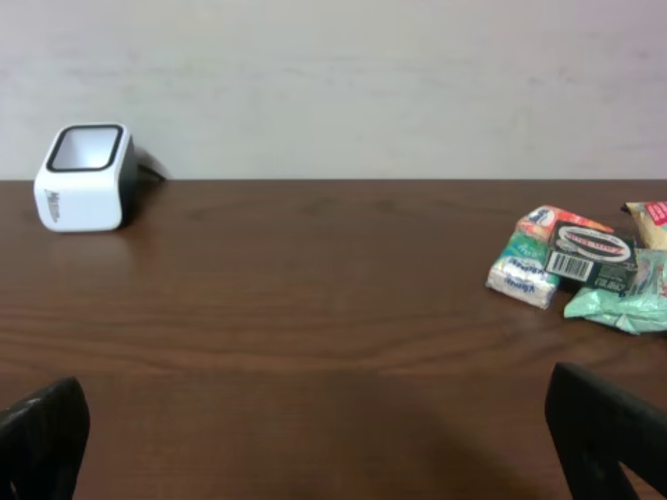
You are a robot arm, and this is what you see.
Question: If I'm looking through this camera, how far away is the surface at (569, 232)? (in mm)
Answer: ~404mm

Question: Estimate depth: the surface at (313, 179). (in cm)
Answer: ~61.0cm

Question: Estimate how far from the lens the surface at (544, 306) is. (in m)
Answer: ~0.386m

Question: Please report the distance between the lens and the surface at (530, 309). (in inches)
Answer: ~15.4in

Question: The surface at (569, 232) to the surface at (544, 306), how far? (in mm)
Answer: ~71mm

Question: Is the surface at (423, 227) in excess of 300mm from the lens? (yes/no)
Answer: yes

